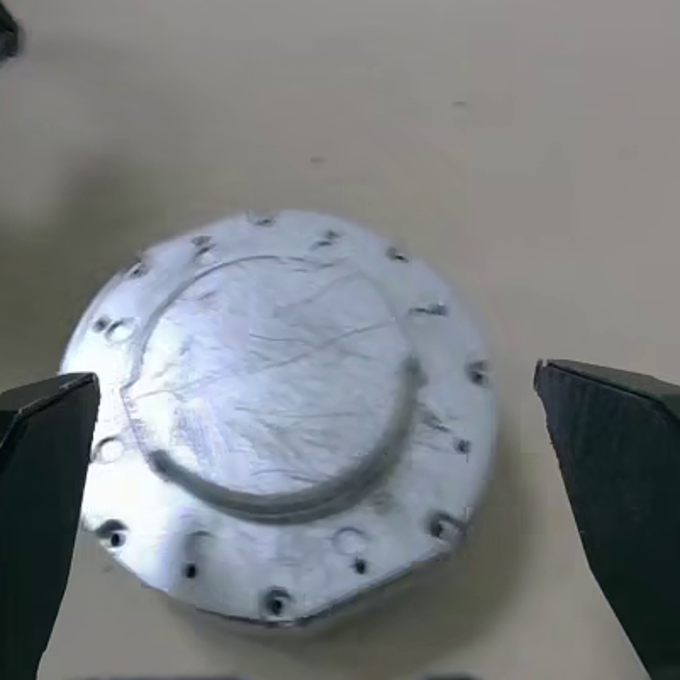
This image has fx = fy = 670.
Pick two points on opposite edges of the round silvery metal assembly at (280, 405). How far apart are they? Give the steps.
True size ~ 9.0 cm
Opposite edges: (253, 214), (312, 622)
Size in pixels = sqrt((312 - 253)**2 + (622 - 214)**2) = 412 px
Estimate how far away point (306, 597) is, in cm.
12.4
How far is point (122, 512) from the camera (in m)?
0.135
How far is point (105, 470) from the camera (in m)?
0.139
